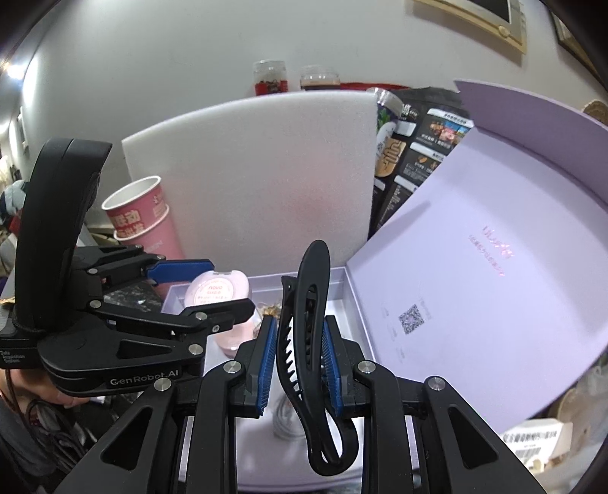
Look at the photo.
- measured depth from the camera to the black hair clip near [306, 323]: 106 millimeters
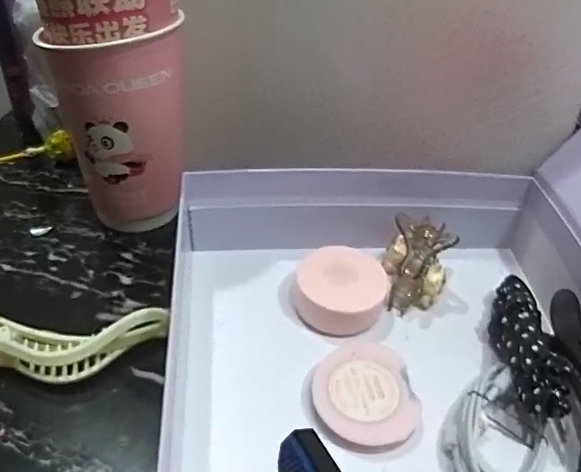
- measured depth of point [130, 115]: 274 millimeters
